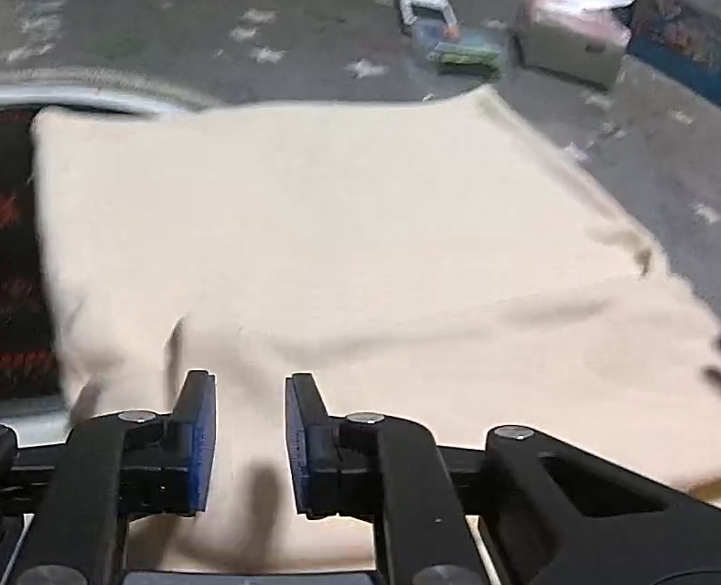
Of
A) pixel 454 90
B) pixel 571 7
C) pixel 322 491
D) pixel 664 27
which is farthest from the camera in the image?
pixel 664 27

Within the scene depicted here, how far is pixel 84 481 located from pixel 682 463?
199 millimetres

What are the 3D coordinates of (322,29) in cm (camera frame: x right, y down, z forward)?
(-2.7, -21.3, 52.6)

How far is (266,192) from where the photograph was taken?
31.1 centimetres

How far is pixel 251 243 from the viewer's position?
0.28 meters

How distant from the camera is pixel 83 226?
0.27 meters

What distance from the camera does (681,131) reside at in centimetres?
50.4

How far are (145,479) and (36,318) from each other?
160 mm

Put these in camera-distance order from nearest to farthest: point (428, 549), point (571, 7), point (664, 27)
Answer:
point (428, 549) → point (571, 7) → point (664, 27)

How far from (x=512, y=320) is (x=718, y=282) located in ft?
0.53

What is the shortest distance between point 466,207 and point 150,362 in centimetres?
18.2

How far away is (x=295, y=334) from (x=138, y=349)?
0.05 meters

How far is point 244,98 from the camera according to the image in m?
0.40

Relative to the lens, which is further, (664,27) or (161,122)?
(664,27)

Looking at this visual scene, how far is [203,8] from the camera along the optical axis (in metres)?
0.52

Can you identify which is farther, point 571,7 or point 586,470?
point 571,7

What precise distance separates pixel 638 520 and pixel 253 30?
0.49m

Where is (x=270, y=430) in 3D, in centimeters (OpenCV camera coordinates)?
(-2.4, 3.8, 18.3)

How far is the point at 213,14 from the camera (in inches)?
20.17

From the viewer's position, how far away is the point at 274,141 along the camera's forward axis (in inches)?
13.72

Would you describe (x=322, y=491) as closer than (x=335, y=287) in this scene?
Yes

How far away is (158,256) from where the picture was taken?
26.1cm

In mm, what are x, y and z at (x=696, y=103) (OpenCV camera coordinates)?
(327, -168, 576)
